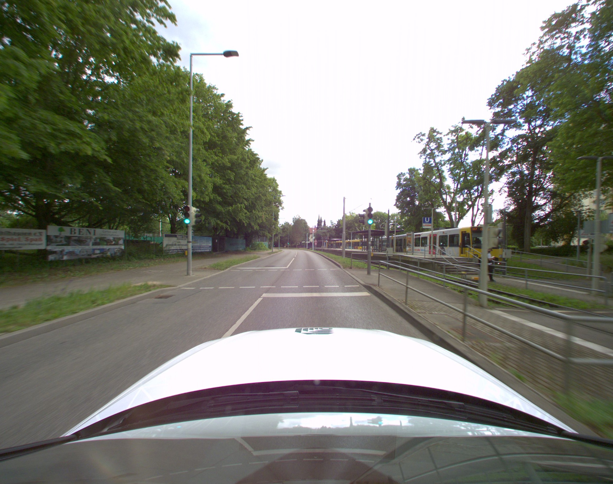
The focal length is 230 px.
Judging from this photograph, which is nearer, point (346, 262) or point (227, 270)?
point (227, 270)

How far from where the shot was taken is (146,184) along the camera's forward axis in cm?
975

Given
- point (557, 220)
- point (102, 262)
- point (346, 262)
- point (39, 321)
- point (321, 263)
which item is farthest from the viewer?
point (557, 220)

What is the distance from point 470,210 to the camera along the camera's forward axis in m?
34.4

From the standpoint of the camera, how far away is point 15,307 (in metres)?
4.67

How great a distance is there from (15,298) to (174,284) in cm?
368

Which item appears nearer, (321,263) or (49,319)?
(49,319)

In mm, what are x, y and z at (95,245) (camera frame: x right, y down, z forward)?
(-11185, 232, 11930)

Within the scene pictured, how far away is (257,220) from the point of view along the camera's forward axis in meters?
22.8

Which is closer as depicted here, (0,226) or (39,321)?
(39,321)

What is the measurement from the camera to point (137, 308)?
5.63 m

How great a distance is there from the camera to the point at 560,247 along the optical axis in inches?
978

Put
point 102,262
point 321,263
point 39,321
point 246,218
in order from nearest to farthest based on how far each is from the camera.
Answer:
1. point 39,321
2. point 102,262
3. point 321,263
4. point 246,218

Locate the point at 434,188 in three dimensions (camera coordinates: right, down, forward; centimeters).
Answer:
(1845, -771, 3414)

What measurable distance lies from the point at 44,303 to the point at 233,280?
18.5 ft

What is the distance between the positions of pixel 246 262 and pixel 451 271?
14.5 metres

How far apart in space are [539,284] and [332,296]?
11.2 meters

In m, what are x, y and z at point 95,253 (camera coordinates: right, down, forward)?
(-11.22, 0.66, 11.97)

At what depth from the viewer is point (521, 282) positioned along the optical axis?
11.6 m

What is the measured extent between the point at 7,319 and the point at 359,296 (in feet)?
24.1

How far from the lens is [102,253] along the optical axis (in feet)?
40.4

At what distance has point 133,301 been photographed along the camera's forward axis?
602 centimetres

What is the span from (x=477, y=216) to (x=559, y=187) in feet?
38.1
